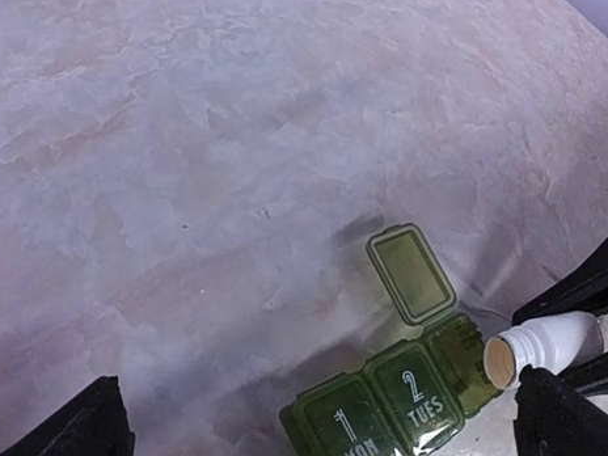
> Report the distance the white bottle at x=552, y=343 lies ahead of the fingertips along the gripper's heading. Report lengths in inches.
1.7 in
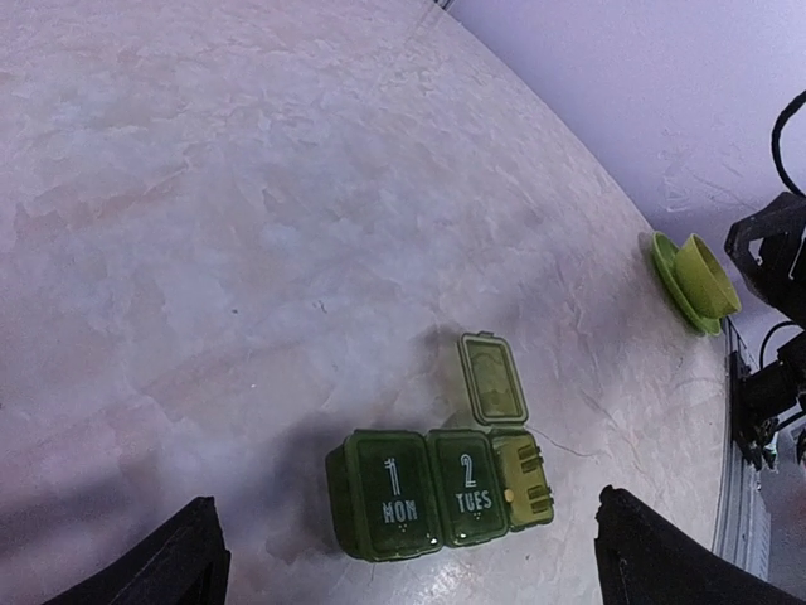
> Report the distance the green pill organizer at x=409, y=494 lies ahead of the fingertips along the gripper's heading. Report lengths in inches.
1.0 in
